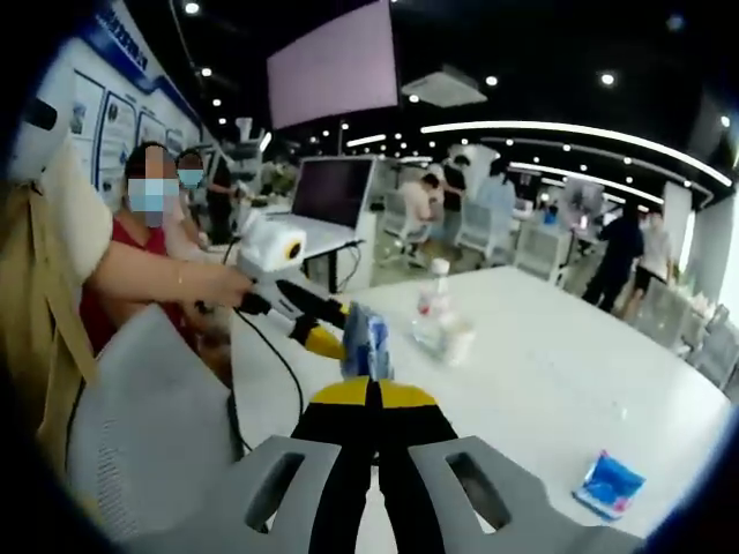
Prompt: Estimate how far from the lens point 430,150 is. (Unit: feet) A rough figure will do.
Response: 16 ft, roughly.

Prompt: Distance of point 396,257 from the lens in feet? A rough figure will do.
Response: Maybe 10 ft.

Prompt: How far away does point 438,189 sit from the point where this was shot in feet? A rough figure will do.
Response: Approximately 9 ft.

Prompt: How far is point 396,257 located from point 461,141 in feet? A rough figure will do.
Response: Roughly 11 ft in a straight line.

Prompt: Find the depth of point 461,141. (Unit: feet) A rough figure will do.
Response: Around 15 ft.

